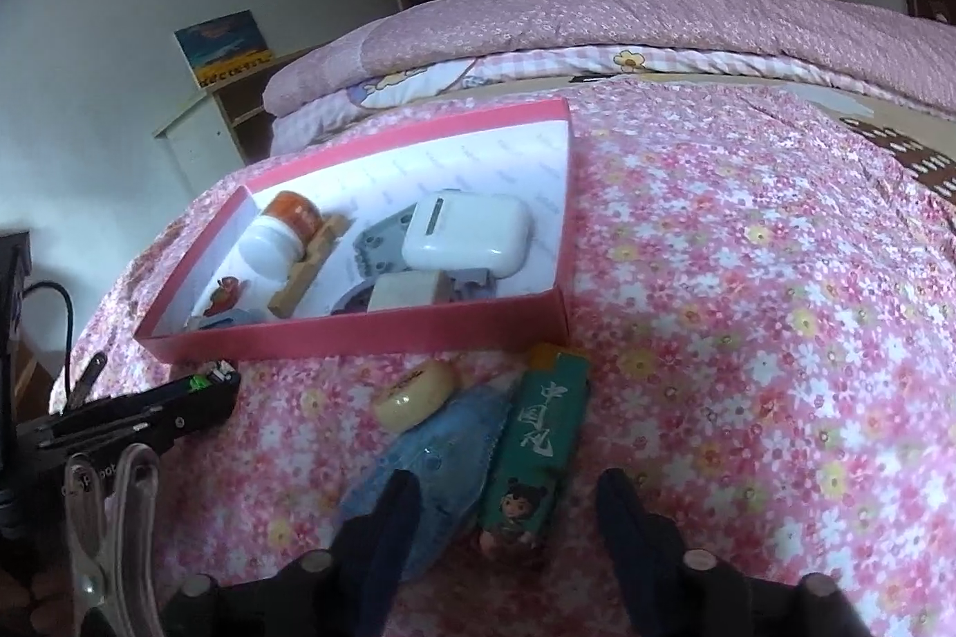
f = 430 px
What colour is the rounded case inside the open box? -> White
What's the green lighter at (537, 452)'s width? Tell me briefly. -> Just about 2.3 centimeters.
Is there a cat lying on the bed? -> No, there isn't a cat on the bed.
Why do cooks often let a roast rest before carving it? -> Resting helps the meat hold on to its juices when it is sliced.
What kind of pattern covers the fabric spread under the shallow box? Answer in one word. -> Floral
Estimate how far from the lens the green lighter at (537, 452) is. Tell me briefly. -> Roughly 13.0 centimeters from the viewpoint.
